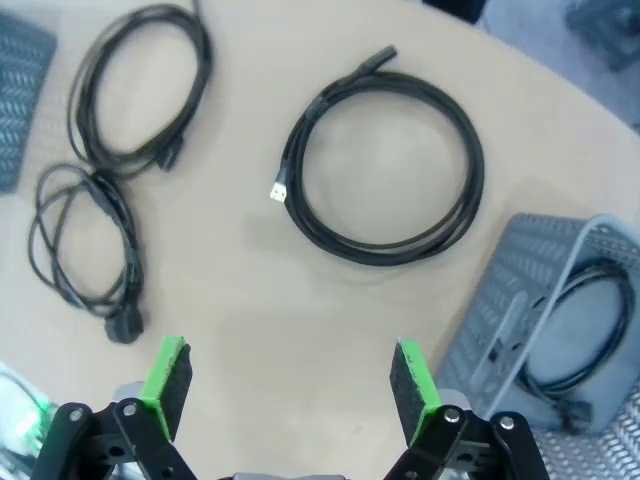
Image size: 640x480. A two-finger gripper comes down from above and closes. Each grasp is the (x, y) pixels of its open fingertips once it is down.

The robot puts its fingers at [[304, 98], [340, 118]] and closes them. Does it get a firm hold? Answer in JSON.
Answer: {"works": true}

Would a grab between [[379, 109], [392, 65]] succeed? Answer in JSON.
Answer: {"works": false, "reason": "too_narrow"}

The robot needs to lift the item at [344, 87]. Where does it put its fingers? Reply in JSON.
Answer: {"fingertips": [[392, 227], [396, 274]]}

